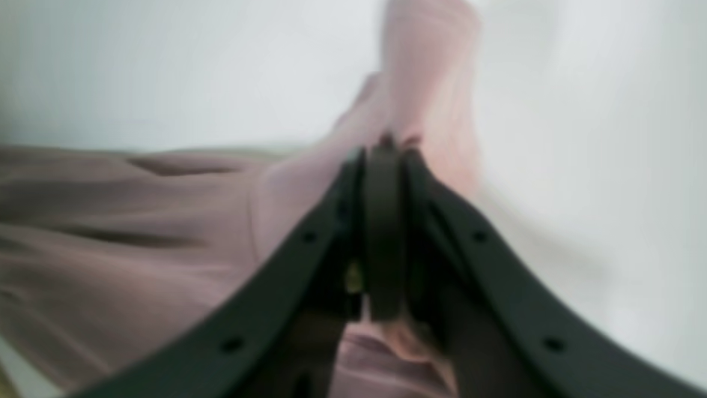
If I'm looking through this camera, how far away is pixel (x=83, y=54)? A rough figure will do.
0.41 metres

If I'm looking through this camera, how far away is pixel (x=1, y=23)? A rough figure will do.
0.53 metres

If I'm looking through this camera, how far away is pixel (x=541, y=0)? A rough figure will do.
0.19 metres

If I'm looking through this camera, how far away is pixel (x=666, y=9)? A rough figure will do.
0.16 metres

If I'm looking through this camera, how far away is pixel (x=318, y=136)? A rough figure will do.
0.25 metres

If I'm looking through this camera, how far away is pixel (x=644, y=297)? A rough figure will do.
0.15 metres

